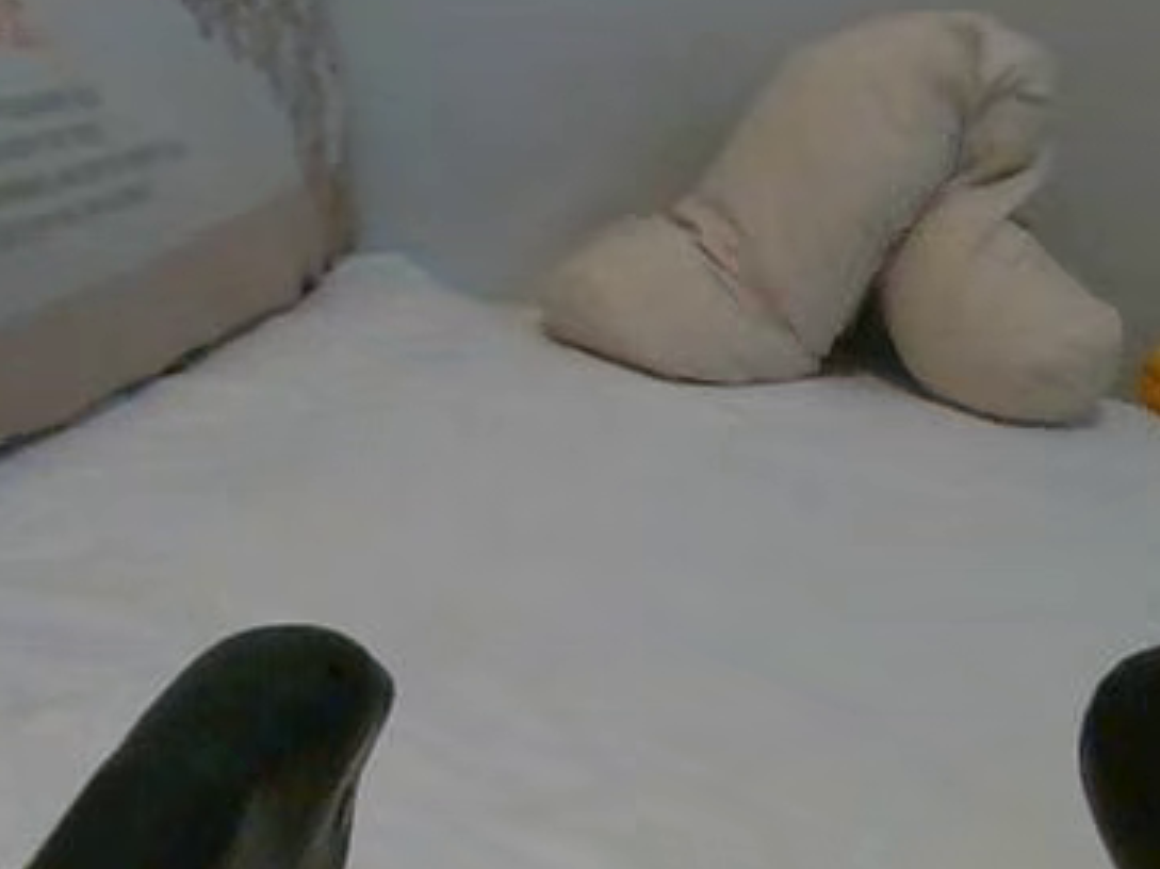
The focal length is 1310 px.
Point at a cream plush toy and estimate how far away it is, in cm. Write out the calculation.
Location: (886, 154)
Opposite edges: (826, 354), (867, 25)
Span in pixels = sqrt((867 - 826)^2 + (354 - 25)^2) = 332 px
Real span ≈ 25.2 cm
Depth = focal length * real span / span in pixels = 1310 * 25.2 / 332 = 99.4 cm
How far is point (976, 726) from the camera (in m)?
0.584
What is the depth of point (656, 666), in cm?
60.1
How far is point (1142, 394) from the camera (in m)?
1.115
